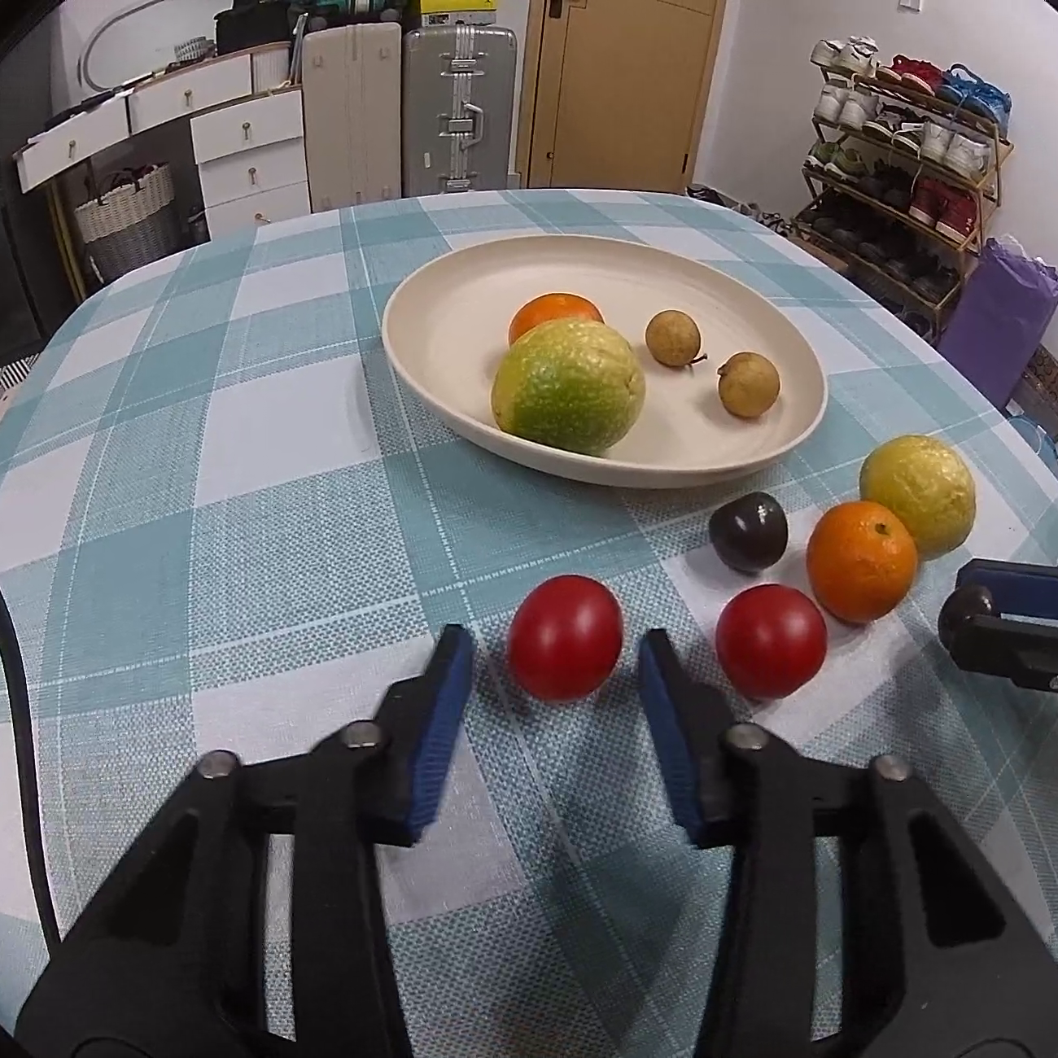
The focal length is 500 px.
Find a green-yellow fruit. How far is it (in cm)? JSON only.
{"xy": [566, 387], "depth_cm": 17.2}
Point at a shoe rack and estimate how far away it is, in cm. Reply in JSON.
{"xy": [902, 204], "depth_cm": 120.9}
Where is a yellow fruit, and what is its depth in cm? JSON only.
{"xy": [919, 495], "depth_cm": 16.5}
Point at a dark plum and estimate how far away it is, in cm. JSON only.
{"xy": [749, 534], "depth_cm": 17.2}
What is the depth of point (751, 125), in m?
1.837
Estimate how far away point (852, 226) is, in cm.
151.1
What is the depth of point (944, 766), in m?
0.133
